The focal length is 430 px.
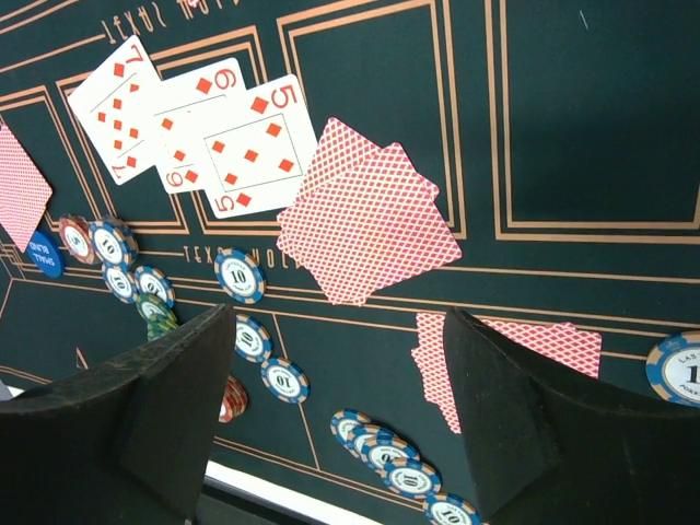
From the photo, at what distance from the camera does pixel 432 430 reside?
26.7 cm

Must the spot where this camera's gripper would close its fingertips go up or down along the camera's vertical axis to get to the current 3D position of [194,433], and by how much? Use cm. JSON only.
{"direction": "down", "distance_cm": 2.5}

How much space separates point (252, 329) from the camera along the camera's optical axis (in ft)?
0.984

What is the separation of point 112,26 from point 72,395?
244mm

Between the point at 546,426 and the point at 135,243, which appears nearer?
the point at 546,426

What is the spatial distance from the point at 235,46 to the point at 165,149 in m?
0.085

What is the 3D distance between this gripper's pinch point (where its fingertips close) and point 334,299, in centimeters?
10.6

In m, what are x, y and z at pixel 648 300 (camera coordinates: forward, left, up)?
(0.177, -0.125, -0.016)

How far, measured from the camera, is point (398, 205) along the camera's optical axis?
209 millimetres

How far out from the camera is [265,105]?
0.217 m

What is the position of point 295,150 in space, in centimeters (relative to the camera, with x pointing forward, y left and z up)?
(22.1, 2.7, 5.7)

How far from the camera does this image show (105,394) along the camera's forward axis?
2.84 inches

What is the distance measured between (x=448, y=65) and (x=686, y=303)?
0.443 feet

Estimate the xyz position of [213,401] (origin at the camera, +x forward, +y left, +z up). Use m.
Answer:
(0.126, 0.039, -0.041)

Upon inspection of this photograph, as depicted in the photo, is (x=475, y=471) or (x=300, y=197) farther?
(x=300, y=197)

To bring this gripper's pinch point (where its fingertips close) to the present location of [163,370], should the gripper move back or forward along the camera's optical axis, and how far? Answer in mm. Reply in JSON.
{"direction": "back", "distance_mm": 59}

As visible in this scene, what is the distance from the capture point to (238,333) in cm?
30.7

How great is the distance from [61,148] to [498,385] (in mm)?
341

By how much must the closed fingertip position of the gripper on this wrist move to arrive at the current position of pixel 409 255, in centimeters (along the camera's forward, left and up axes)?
(7.0, -3.4, 2.2)

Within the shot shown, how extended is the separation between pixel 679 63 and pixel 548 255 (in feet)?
0.266

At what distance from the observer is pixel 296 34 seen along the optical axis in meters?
0.194

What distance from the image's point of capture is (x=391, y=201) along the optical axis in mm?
210

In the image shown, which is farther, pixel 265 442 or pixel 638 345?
pixel 265 442

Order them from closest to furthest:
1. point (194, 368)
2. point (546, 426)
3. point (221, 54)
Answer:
point (546, 426) → point (194, 368) → point (221, 54)

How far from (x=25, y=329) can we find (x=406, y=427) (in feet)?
1.536

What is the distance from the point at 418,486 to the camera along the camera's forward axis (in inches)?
11.37

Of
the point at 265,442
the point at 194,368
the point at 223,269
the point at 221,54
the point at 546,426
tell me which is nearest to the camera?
the point at 546,426
